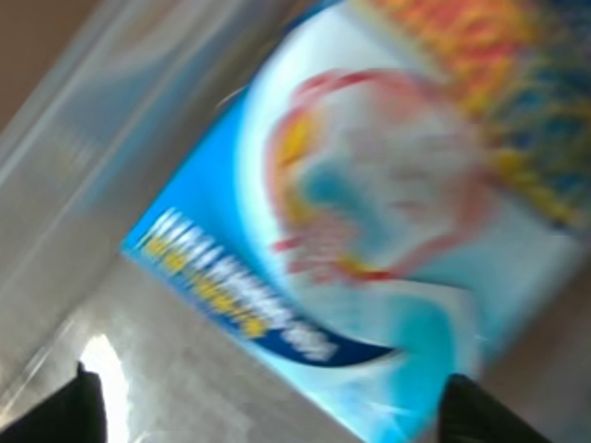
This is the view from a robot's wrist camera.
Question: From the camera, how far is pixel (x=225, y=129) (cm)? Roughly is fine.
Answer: 16 cm

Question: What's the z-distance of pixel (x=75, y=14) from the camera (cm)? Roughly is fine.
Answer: 19 cm

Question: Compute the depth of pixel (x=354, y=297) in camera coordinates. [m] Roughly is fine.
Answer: 0.16 m

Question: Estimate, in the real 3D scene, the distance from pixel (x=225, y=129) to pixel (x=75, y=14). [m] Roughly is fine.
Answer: 0.08 m

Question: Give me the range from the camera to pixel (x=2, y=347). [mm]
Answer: 199 mm

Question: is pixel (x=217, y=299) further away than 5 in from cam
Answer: yes

